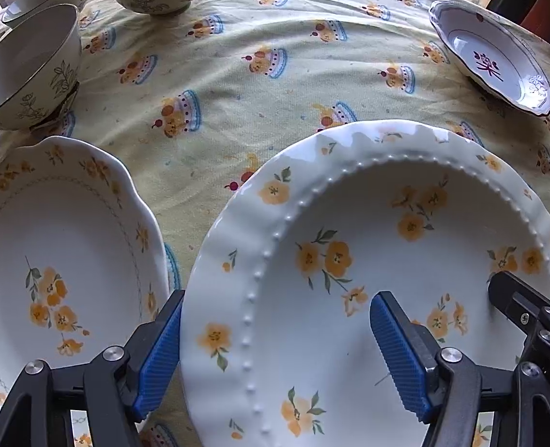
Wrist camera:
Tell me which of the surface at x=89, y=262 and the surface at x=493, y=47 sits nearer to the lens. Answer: The surface at x=89, y=262
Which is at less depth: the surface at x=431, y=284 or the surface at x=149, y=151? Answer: The surface at x=431, y=284
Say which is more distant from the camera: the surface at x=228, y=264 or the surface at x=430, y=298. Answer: The surface at x=430, y=298
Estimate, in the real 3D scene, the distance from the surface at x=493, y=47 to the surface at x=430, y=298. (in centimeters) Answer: ~34.7 centimetres
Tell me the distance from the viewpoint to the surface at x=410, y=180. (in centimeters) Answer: ~13.0 centimetres
